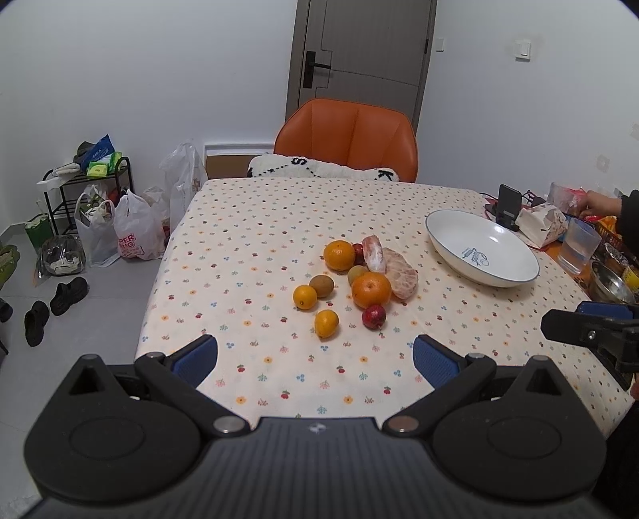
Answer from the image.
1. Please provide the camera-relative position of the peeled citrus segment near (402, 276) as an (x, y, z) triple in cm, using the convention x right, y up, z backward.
[10.4, -1.2, -35.2]
